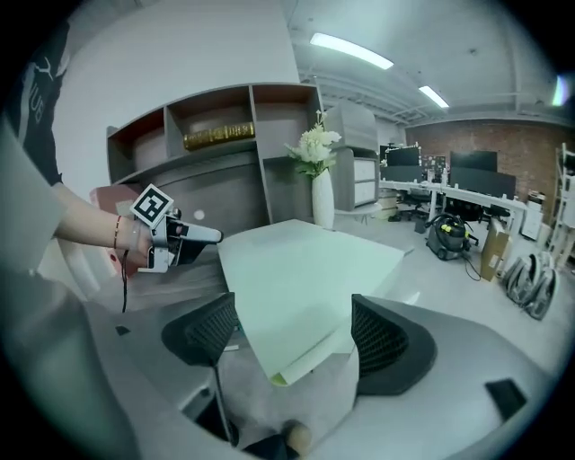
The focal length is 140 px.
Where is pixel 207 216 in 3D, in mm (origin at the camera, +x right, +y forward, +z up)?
(-354, 547, 61)

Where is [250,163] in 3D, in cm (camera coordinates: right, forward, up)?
(-15.8, 51.9, 27.7)

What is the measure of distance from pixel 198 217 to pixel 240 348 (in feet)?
2.000

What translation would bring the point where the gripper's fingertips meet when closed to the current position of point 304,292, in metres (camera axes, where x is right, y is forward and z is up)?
(0.022, 0.013, -0.004)

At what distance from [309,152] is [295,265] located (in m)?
0.312

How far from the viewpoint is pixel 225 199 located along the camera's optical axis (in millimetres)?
545

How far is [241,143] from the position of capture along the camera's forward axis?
0.386m

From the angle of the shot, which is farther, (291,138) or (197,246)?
(291,138)

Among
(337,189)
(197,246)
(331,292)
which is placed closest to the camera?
(331,292)

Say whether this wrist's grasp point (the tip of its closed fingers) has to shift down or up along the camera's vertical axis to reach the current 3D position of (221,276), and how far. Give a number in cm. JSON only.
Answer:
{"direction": "down", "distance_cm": 5.6}

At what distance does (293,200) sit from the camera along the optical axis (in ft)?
2.032

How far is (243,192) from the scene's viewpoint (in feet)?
1.822

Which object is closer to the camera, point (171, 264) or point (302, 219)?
point (171, 264)

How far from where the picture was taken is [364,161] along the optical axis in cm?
78.3

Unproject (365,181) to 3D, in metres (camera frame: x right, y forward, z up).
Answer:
(0.528, 0.832, 0.336)

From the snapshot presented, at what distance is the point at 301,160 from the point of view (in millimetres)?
385

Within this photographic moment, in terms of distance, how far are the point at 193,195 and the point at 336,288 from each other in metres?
0.624

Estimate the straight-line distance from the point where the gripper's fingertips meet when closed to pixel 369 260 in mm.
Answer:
109

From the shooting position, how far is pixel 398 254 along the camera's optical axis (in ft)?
0.484

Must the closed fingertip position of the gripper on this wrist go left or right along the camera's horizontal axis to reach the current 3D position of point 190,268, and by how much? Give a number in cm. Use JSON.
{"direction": "left", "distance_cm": 27.8}

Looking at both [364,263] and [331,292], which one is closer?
[331,292]

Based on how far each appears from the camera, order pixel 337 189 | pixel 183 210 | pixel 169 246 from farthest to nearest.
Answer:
1. pixel 337 189
2. pixel 183 210
3. pixel 169 246

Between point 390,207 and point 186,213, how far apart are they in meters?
3.207

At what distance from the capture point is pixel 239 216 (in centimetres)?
58.4

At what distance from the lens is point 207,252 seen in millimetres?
418

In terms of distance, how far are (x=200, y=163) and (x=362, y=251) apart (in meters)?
0.613

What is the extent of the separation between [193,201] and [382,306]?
0.664m
